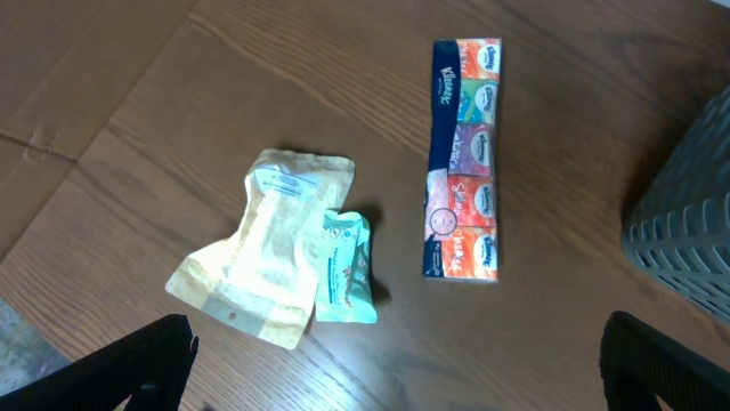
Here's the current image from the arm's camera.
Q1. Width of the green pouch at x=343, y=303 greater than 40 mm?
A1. yes

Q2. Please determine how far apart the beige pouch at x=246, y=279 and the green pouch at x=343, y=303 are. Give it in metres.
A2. 0.117 m

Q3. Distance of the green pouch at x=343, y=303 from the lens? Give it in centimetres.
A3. 39.0 cm

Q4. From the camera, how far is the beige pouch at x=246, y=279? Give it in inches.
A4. 16.5 in

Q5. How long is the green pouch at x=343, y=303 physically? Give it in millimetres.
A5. 118 mm

